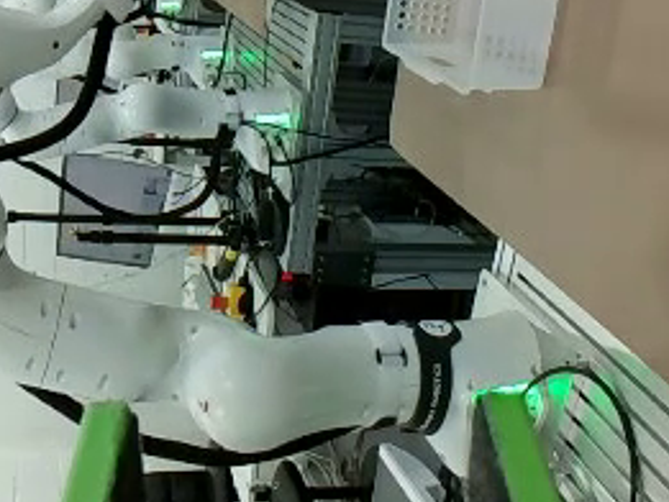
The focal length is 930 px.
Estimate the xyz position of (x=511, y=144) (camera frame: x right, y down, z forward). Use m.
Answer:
(0.161, -0.095, 0.833)

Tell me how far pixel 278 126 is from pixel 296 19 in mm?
252

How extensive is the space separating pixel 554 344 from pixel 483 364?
81mm

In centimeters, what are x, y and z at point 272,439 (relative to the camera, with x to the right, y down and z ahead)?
(-5.8, 18.2, 88.5)

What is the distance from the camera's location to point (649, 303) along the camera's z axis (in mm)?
634

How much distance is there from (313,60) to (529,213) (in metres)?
1.25

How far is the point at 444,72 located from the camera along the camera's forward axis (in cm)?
79.6

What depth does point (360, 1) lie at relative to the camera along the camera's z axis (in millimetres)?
2186

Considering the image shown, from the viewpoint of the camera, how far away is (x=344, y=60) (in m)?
2.49

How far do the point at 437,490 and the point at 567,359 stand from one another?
0.31 meters

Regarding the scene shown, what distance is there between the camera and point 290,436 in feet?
2.96

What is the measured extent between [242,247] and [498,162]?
1529mm

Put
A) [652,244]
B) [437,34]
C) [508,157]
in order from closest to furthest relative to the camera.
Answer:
[652,244] < [508,157] < [437,34]

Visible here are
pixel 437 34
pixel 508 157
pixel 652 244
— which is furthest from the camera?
pixel 437 34

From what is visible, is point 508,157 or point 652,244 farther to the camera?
point 508,157

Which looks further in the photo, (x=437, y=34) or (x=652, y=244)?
(x=437, y=34)

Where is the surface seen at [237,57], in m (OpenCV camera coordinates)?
(-0.273, -0.548, 2.592)

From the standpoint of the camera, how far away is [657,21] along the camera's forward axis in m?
0.62

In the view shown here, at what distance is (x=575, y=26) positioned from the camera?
2.381 feet

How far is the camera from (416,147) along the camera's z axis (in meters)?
1.04

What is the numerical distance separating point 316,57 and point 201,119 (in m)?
0.30

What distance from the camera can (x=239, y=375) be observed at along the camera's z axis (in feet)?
2.87

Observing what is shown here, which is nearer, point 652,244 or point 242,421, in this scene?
point 652,244
